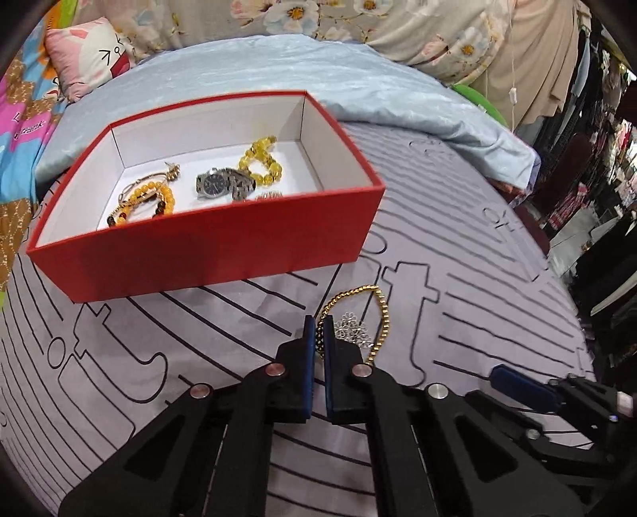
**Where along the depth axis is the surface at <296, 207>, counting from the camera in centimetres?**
Maybe 11.3 centimeters.

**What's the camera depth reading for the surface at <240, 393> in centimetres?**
Close to 6.5 centimeters.

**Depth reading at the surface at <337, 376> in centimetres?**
Estimated at 7.7 centimeters.

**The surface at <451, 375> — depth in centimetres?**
It's roughly 13.1 centimeters from the lens.

